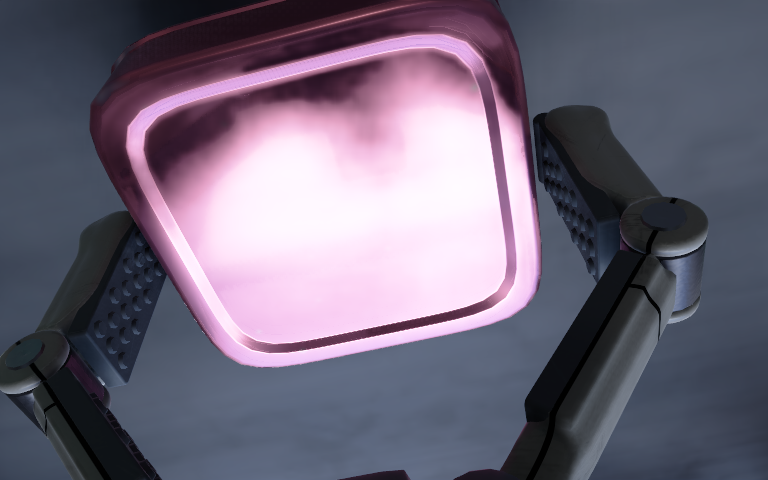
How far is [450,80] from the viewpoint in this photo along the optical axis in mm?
106

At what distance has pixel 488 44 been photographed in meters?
0.101

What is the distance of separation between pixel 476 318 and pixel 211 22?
8.1 centimetres

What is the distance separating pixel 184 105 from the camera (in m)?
0.106

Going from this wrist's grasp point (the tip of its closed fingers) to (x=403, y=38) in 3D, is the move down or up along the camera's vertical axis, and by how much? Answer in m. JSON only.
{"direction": "up", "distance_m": 0.025}

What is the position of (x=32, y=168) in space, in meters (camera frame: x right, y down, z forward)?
(-0.092, -0.019, 0.164)

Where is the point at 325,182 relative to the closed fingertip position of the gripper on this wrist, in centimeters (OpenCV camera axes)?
(-0.2, -0.3, -1.2)

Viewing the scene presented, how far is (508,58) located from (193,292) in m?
0.078

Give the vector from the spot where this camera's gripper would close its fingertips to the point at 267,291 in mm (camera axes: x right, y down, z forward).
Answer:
(-16, 19, 4)

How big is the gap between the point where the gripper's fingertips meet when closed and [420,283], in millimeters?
24

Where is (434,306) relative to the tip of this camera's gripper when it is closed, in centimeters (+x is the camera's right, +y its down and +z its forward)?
(2.0, 2.2, 0.9)

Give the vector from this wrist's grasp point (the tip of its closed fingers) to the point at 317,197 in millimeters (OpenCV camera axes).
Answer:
(-4, 0, -10)

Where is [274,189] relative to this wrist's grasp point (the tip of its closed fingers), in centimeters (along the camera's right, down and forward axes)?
(-1.2, -0.2, -1.2)

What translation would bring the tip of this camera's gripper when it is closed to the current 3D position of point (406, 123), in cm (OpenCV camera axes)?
(1.3, -1.3, -1.9)

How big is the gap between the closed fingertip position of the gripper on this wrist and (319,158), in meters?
0.017

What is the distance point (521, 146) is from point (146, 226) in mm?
72

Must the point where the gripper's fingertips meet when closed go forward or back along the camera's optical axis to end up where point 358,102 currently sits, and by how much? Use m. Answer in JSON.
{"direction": "back", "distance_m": 0.022}

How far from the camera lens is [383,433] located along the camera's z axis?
24.5 cm

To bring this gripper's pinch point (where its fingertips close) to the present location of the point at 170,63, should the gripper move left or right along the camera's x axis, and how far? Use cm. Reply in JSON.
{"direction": "left", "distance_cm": 2.6}

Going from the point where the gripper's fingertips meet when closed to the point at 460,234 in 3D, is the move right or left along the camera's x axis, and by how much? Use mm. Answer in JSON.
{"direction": "right", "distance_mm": 24}
